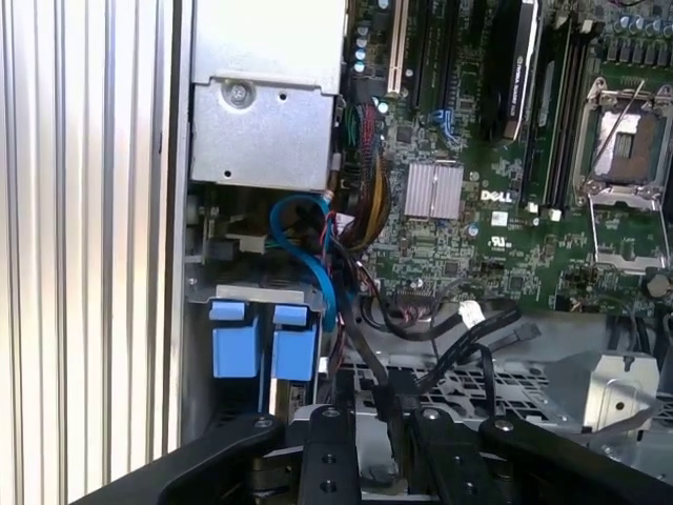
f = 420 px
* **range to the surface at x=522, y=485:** 0.096 m
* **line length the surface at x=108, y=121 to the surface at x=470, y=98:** 0.298 m
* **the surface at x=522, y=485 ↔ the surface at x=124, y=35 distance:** 0.401 m
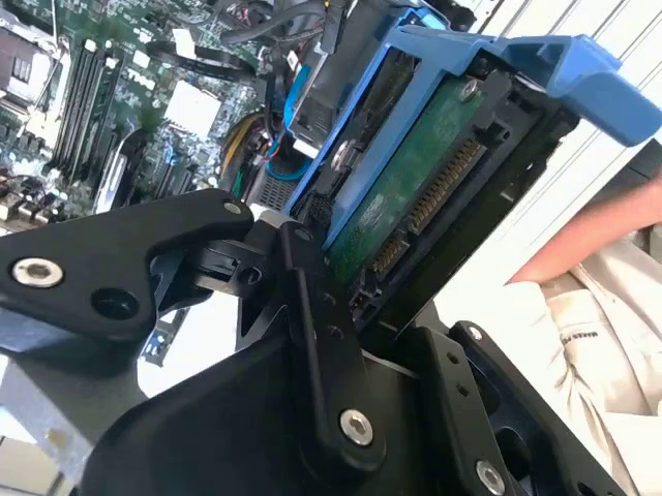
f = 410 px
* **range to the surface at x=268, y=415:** 0.067 m
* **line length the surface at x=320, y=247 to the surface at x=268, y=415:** 0.055 m
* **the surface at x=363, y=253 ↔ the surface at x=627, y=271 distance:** 0.772 m
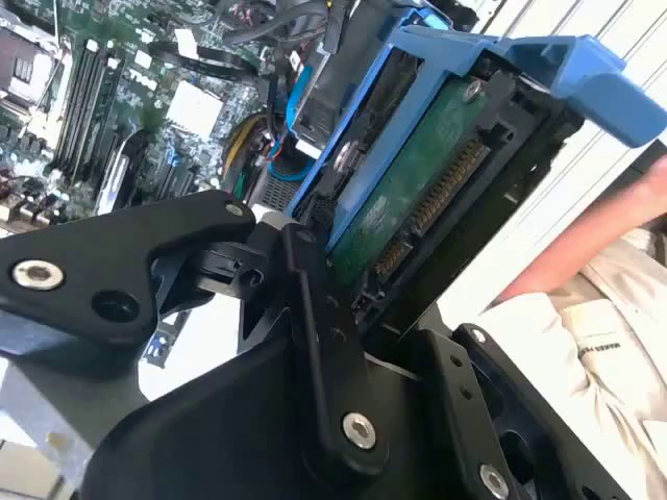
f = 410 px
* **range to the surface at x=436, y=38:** 0.119 m
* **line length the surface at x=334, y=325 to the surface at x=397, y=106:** 0.077 m
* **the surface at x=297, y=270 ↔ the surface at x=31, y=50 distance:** 0.438 m
